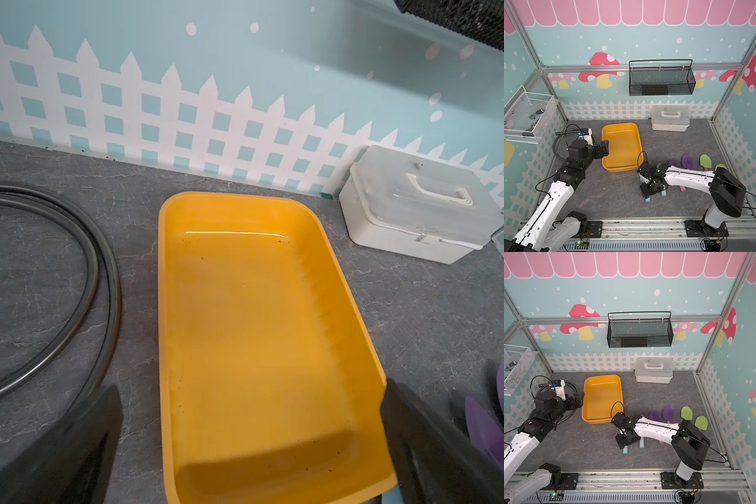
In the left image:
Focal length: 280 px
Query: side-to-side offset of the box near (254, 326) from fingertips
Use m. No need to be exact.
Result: right 0.01 m
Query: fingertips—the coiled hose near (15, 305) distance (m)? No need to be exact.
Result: about 0.35 m
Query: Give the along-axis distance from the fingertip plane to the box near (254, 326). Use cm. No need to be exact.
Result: about 24 cm
